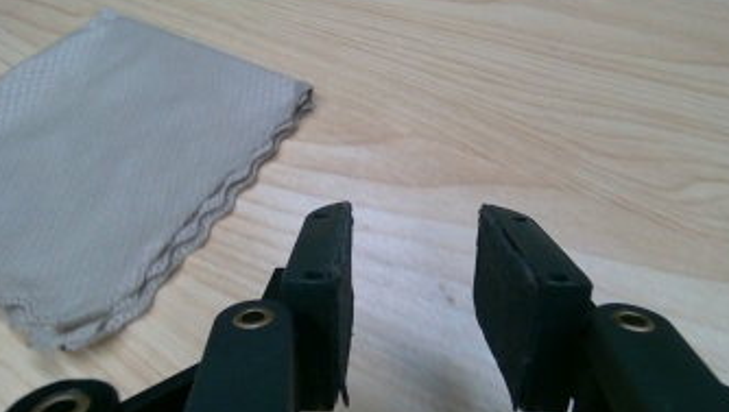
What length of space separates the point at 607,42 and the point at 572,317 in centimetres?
17.5

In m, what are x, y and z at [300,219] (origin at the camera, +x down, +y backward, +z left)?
(0.004, -0.159, 0.021)

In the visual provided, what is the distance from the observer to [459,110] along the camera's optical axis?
18.4cm

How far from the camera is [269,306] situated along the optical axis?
0.074 metres

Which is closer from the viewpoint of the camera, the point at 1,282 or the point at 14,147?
the point at 1,282

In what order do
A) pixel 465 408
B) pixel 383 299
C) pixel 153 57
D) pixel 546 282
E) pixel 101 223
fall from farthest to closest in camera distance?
pixel 153 57
pixel 101 223
pixel 383 299
pixel 465 408
pixel 546 282

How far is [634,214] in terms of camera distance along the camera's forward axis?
14.9 centimetres

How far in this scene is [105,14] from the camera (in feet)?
0.810

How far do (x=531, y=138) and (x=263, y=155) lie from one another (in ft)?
0.322

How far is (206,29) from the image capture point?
23.1 centimetres

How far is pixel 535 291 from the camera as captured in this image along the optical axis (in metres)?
0.066

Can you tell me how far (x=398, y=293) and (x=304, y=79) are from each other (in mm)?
106

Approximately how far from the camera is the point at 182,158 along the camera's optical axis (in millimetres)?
181

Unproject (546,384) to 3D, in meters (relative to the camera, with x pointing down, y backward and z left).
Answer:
(0.027, -0.069, -0.027)

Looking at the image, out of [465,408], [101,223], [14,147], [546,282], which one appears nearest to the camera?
[546,282]

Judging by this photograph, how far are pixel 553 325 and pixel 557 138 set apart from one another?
0.120 metres

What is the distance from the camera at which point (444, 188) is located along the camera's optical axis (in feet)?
0.530

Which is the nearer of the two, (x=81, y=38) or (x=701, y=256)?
(x=701, y=256)

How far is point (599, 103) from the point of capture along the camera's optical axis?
0.588 ft

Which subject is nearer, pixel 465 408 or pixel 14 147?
pixel 465 408

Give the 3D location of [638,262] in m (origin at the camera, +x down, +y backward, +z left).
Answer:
(0.017, -0.138, -0.082)

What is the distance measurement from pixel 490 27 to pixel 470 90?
0.142 ft

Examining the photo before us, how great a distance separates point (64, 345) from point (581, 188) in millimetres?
168
